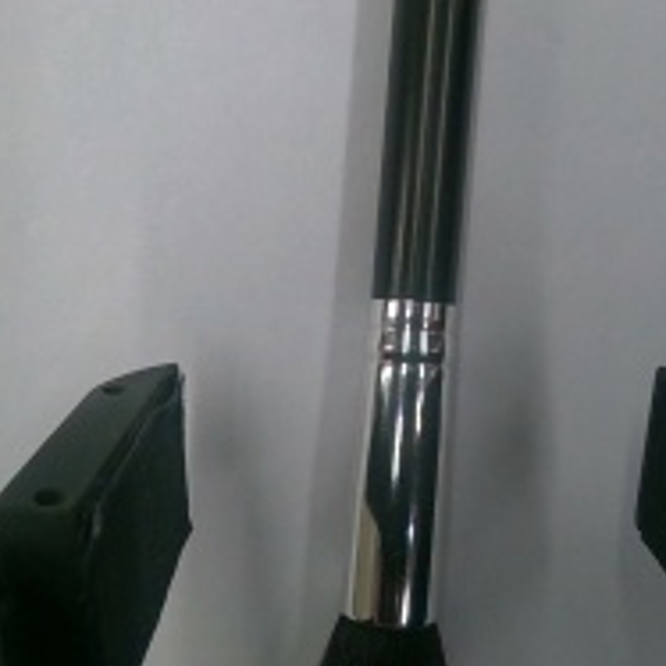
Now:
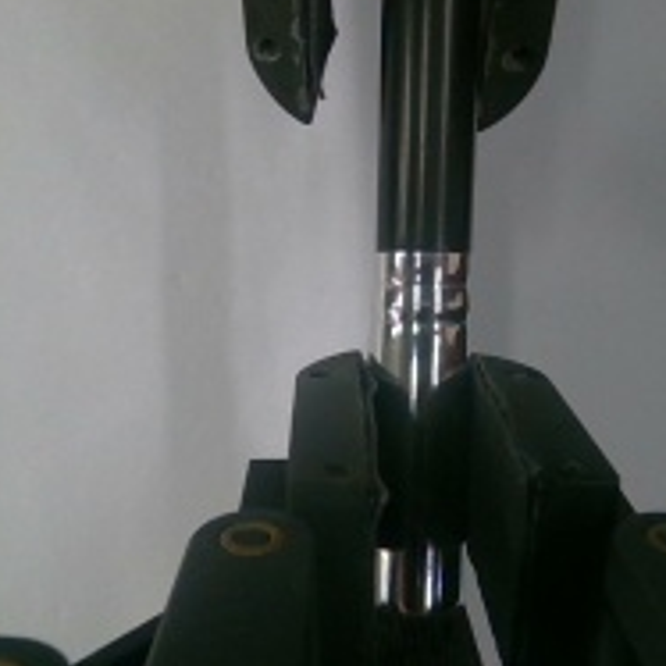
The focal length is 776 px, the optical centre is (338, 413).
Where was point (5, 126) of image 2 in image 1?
out of view
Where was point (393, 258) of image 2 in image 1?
moved
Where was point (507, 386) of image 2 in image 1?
on the gripper
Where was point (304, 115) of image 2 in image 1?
moved
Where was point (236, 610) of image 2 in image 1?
on the gripper
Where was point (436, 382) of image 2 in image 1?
moved
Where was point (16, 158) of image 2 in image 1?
out of view
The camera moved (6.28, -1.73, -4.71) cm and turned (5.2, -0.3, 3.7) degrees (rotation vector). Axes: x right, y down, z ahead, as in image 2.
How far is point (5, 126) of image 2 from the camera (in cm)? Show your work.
In image 1: out of view, so can't triangulate
Estimated depth ≈ 16.4 cm
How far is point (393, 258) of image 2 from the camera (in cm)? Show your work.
In image 1: it moved, so can't triangulate
Estimated depth ≈ 8.3 cm
